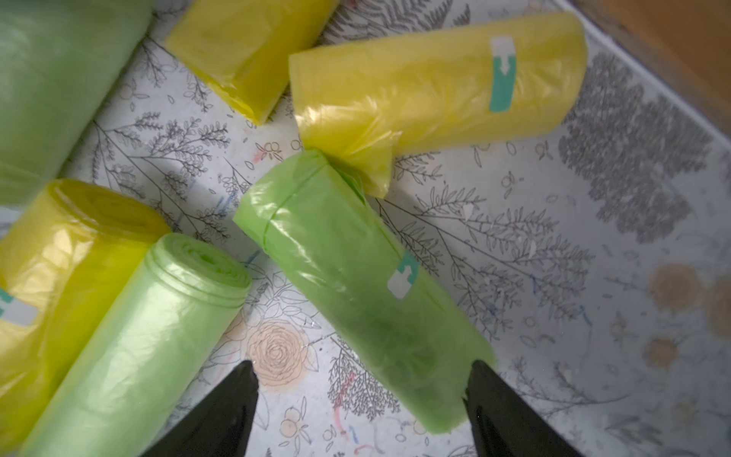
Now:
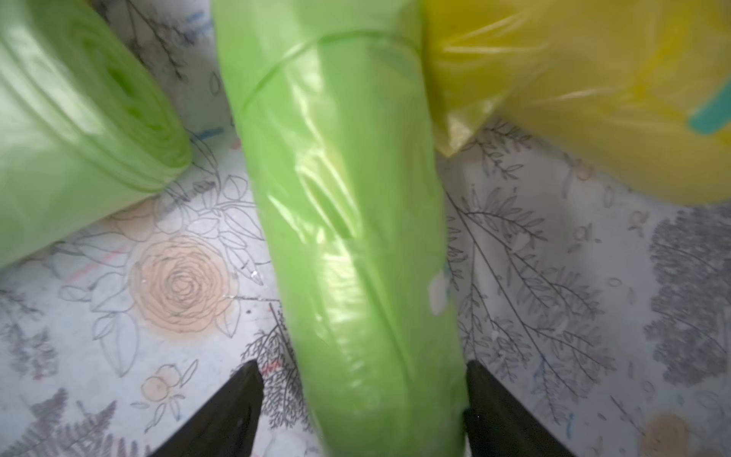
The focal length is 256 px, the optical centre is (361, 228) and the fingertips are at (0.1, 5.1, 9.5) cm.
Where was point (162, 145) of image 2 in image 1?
[237, 279]
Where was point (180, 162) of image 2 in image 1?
[247, 282]
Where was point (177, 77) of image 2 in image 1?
[224, 237]
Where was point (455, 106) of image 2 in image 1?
[370, 171]
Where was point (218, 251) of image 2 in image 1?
[287, 321]
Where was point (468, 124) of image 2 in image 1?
[383, 175]
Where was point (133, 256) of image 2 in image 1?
[242, 349]
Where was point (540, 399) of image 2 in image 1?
[549, 308]
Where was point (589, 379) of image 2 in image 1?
[578, 274]
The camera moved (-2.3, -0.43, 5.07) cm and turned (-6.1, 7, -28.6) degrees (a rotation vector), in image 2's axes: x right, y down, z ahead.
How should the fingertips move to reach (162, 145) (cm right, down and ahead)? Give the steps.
Match in image 1: (237, 279)
Lens distortion: small, but non-square pixels can throw off triangulation
Estimated depth ≈ 7.6 cm
Right of the camera ≈ -5.9 cm
Down from the camera ≈ -2.3 cm
Offset = (right, down, depth) − fingertips = (-5.9, -2.3, 7.6) − (0.1, 5.1, 9.5) = (-6.0, -7.4, -1.9) cm
Between the fingers? no
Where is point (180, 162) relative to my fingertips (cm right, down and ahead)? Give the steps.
Match in image 1: (247, 282)
Lens distortion: small, but non-square pixels can throw off triangulation
Estimated depth ≈ 8.1 cm
Right of the camera ≈ -5.8 cm
Down from the camera ≈ -1.9 cm
Offset = (right, down, depth) − fingertips = (-5.8, -1.9, 8.1) − (0.1, 5.1, 9.5) = (-5.9, -7.0, -1.4) cm
Between the fingers? no
